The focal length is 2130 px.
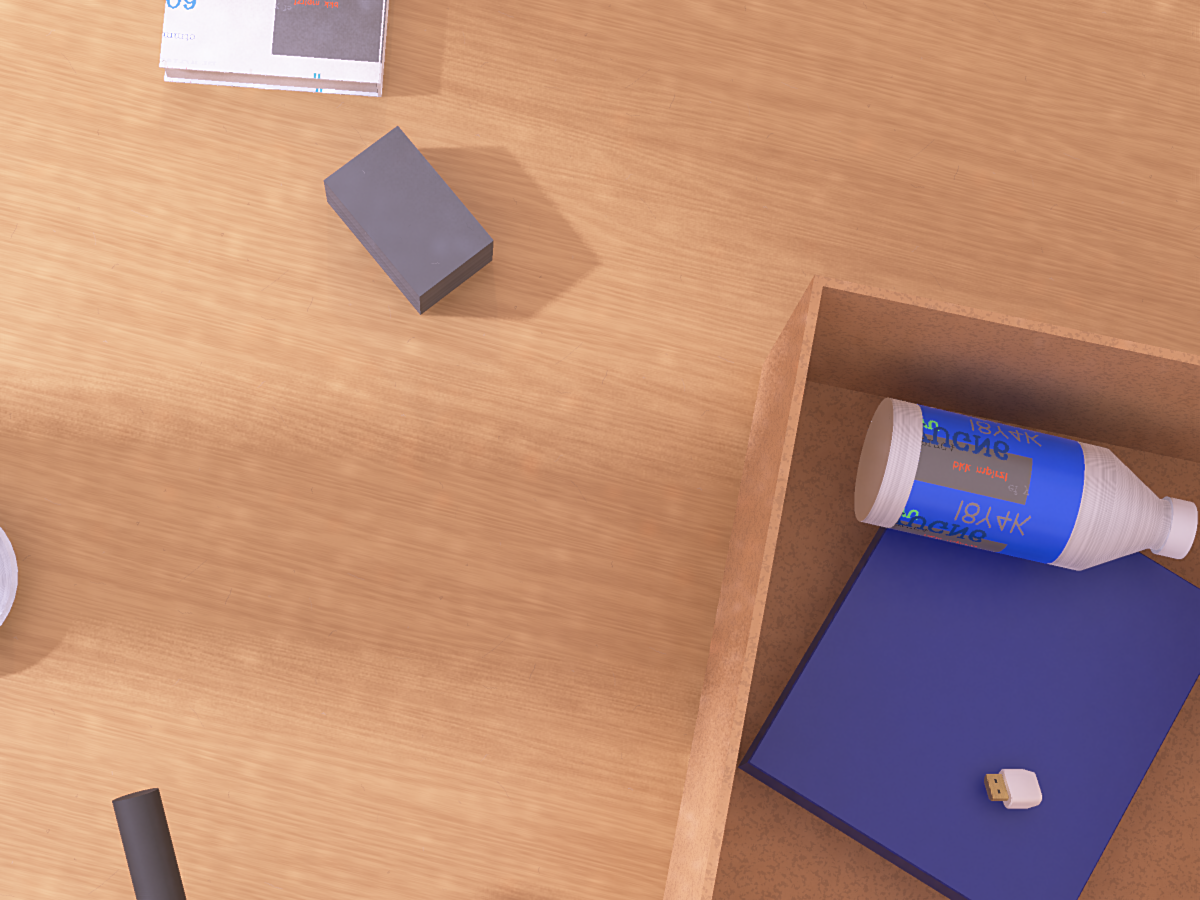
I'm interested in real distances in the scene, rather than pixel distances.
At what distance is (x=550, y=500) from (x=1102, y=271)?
336 millimetres

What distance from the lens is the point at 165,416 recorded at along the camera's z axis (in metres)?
1.14

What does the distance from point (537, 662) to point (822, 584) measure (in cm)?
15.8

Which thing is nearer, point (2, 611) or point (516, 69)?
point (2, 611)

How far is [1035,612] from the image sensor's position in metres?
1.10

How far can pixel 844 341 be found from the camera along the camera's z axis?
1078 mm

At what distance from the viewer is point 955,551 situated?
110.8cm

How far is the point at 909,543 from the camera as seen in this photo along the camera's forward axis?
1.11 metres

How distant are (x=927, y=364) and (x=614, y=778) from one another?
0.884ft

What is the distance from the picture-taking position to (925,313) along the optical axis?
100.8cm

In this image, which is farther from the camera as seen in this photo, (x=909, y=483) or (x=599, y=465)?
(x=599, y=465)

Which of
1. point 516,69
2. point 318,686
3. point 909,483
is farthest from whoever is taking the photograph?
point 516,69

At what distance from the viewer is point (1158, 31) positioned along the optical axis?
122.3 cm

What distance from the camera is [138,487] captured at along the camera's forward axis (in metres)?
1.13

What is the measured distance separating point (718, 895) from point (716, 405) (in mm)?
261

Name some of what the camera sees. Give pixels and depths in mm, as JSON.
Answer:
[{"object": "bottle", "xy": [1010, 490], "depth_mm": 1048}, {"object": "block", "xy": [409, 220], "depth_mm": 1131}]

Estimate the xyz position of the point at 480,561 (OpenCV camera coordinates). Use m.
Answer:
(-0.064, 0.059, 1.132)

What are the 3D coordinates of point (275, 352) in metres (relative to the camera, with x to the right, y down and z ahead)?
(-0.175, -0.053, 1.148)
